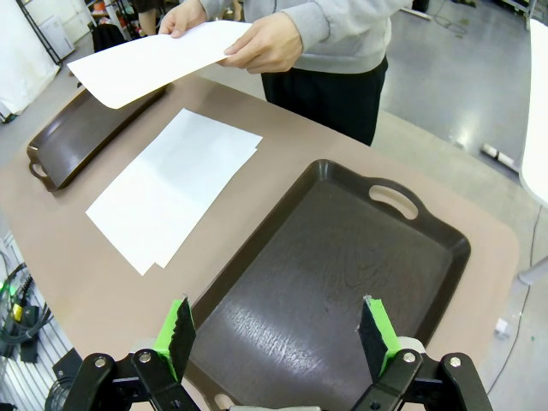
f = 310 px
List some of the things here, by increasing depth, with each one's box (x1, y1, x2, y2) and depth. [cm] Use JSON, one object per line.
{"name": "narrow dark brown tray", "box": [186, 160, 470, 411], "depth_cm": 39.6}
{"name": "narrow dark brown tray", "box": [27, 87, 166, 192], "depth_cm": 66.1}

